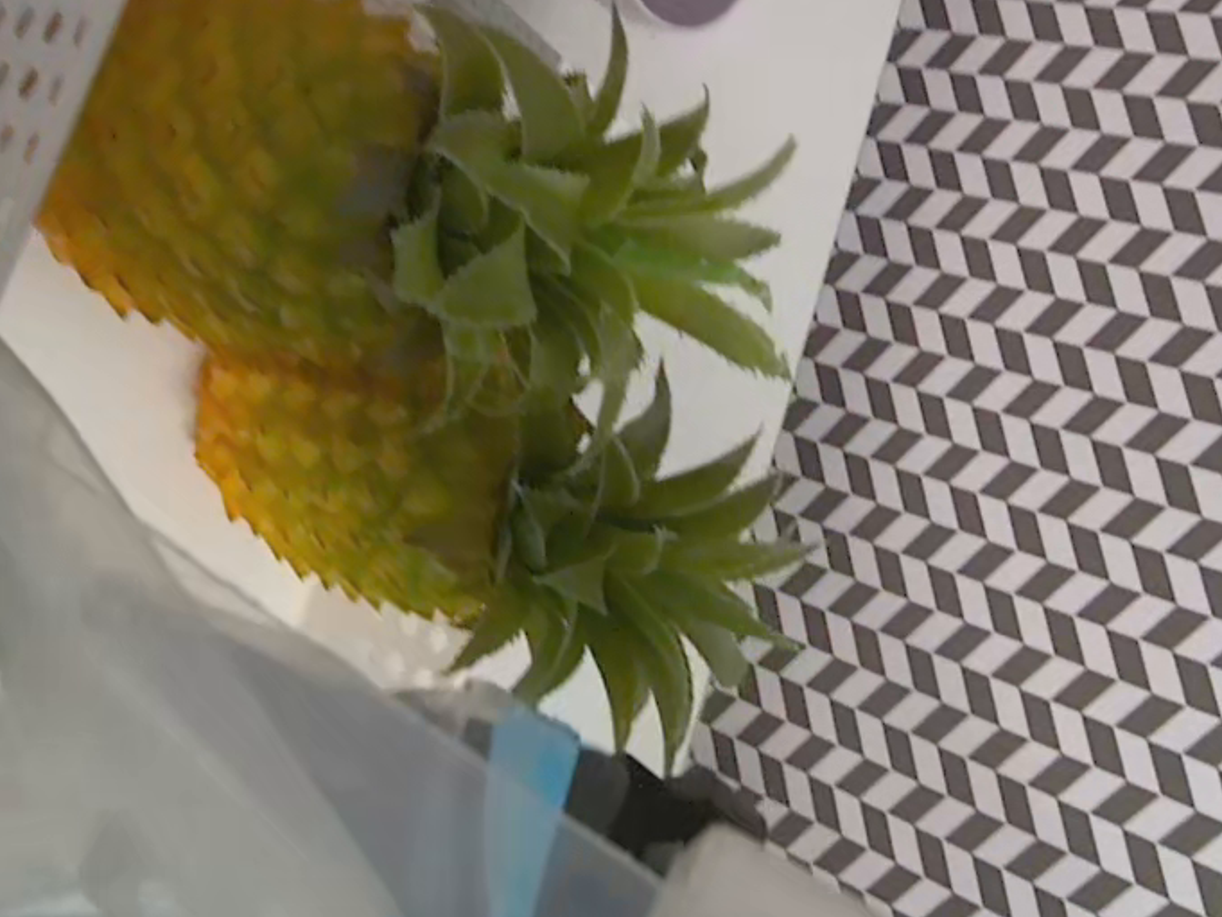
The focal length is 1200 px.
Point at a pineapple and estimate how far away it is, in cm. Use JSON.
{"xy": [508, 524], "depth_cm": 35.2}
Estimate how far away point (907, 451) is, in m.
0.797
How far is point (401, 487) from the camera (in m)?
0.350
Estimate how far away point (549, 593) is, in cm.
35.2
